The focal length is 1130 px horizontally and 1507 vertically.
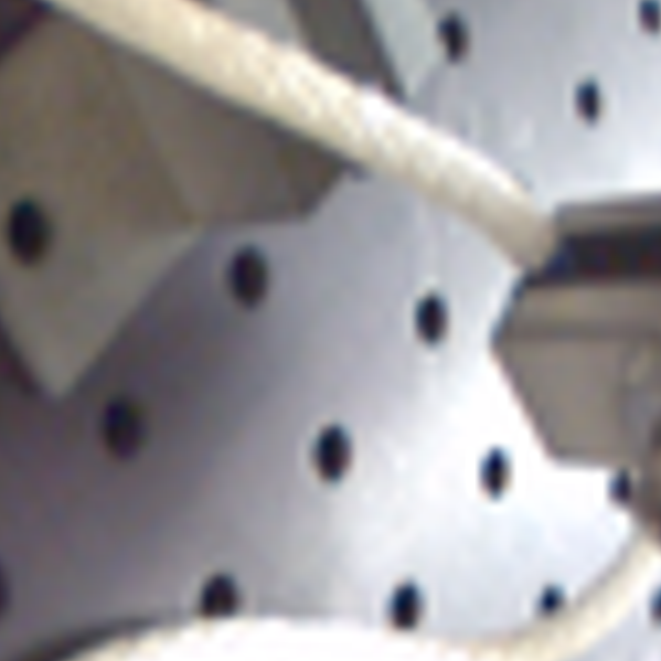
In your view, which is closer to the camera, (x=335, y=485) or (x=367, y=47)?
(x=367, y=47)

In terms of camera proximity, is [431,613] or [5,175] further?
[431,613]

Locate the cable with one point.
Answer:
(207,15)

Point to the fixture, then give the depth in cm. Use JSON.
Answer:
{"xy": [122, 143], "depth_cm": 13.9}

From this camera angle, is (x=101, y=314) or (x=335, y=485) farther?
(x=335, y=485)

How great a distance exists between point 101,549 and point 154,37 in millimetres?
56

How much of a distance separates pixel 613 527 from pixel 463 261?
0.05 metres

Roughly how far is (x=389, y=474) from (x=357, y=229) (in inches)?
1.13

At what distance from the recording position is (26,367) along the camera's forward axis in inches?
5.29

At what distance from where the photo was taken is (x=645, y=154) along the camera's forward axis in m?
0.21

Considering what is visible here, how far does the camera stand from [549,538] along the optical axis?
7.66 inches

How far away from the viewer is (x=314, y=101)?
4.46 inches

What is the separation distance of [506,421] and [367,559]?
0.109ft

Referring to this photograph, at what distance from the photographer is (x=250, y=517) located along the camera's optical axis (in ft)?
0.51

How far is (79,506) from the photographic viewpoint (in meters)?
0.14

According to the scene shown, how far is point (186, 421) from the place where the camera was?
0.492ft

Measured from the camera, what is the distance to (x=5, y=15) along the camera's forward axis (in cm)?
13.3

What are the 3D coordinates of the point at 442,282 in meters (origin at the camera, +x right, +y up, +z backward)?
(0.018, 0.006, -0.177)

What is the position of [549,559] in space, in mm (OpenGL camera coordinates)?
(39, -30, -195)
